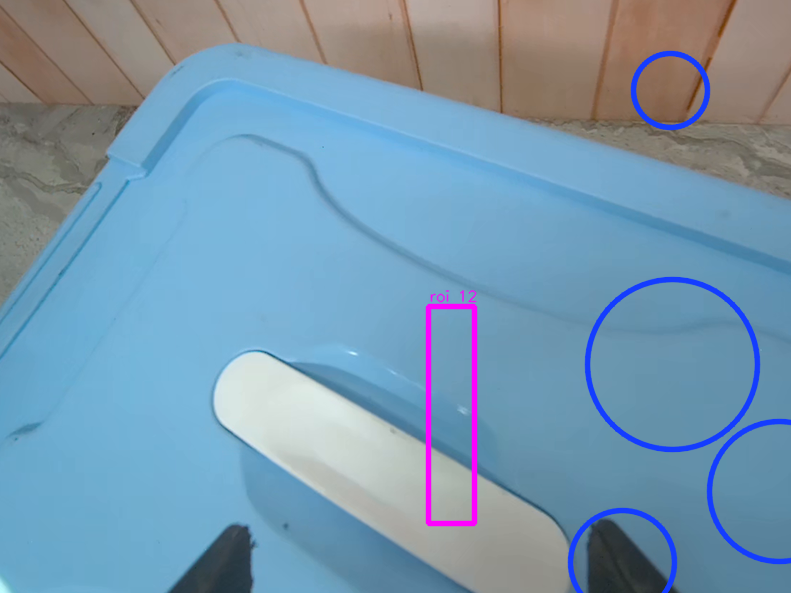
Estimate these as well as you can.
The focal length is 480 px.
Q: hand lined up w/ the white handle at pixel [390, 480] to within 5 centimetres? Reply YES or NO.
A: YES
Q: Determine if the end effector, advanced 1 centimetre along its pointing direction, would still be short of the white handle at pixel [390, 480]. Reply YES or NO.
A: YES
